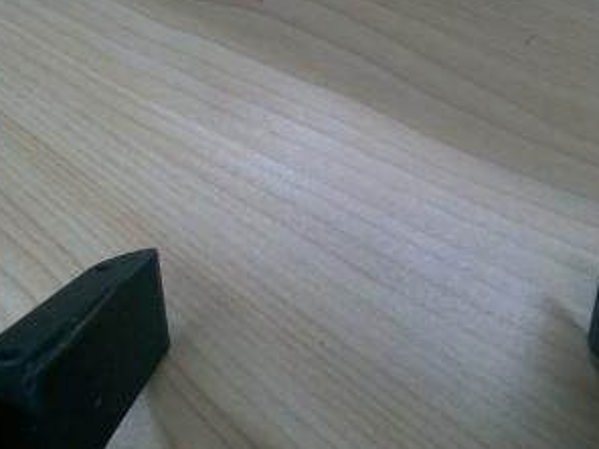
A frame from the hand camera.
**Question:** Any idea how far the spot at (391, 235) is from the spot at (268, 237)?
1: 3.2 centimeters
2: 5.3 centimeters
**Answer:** 1

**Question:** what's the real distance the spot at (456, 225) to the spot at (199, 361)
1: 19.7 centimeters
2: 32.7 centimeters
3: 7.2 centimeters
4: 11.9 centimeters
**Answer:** 3

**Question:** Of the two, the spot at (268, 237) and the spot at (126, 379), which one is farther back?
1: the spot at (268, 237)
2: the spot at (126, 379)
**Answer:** 1

